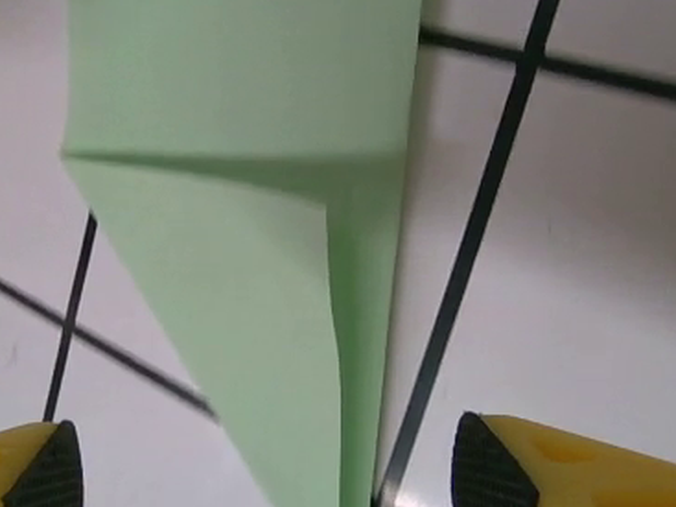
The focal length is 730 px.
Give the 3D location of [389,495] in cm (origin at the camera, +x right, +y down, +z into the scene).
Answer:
(1.1, 5.2, 16.5)

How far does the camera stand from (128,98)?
187mm

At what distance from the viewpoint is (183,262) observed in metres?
0.184

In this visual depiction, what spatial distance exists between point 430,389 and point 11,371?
0.429 ft

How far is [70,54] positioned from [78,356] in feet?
0.281

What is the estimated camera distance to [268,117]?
169 millimetres

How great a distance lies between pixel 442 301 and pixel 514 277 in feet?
0.051

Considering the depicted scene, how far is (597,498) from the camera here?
0.074 m

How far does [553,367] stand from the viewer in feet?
0.485

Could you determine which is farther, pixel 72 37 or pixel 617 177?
pixel 72 37

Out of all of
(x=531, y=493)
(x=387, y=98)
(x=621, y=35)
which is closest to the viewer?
(x=531, y=493)

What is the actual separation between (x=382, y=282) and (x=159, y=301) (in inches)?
2.46

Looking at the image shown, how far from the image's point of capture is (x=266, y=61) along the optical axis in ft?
0.551

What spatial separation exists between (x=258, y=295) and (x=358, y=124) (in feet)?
0.155

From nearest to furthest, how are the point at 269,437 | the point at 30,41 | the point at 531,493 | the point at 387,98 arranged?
1. the point at 531,493
2. the point at 387,98
3. the point at 269,437
4. the point at 30,41

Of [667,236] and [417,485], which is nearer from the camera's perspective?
[667,236]

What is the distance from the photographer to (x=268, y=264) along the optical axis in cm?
17.3

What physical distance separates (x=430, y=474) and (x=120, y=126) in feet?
0.376

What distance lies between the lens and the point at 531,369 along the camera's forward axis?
150 mm

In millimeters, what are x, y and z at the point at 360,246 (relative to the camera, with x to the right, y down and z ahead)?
(4, -2, 162)

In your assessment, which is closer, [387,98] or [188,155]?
[387,98]

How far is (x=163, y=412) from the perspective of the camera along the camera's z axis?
0.625ft

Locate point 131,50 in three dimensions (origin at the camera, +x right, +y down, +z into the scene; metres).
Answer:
(-0.055, -0.054, 0.185)
